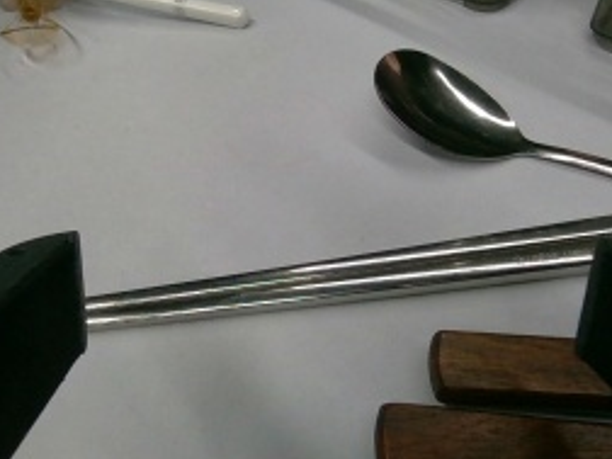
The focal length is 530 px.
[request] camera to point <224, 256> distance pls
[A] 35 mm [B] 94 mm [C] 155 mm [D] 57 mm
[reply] C
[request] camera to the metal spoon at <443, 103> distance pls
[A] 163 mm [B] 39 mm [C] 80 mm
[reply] A
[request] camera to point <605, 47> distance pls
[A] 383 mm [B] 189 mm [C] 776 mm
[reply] B
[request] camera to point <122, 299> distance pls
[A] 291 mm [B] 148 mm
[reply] B
